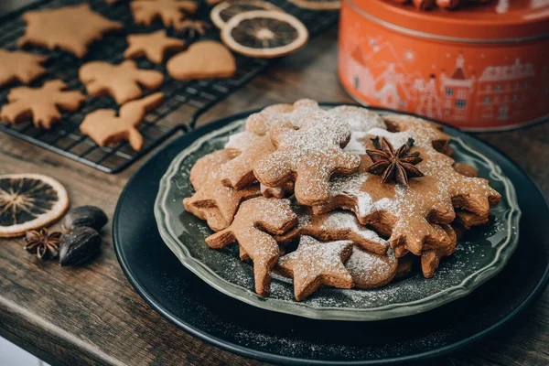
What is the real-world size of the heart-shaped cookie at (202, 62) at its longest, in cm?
around 5.7 cm
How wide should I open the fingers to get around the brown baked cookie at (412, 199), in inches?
around 4.0 in
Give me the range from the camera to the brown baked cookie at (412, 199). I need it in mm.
around 490 mm
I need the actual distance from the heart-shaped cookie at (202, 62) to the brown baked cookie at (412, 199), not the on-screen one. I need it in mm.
around 302 mm
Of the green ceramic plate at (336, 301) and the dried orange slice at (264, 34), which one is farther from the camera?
the dried orange slice
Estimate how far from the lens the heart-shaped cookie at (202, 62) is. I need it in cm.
around 73.5 cm
